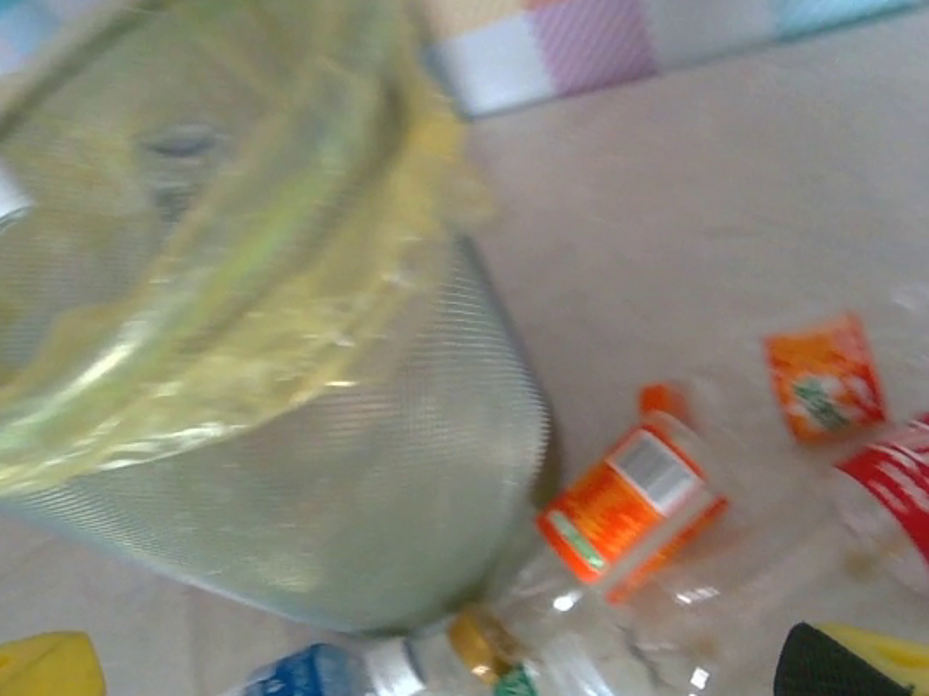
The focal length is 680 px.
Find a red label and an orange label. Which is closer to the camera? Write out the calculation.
Red label: at (928, 472), depth ≈ 26.7 cm
Orange label: at (823, 368), depth ≈ 31.4 cm
Depths: 26.7 < 31.4
Closer: red label
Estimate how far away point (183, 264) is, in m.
0.166
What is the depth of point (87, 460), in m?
0.180
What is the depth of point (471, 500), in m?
0.324
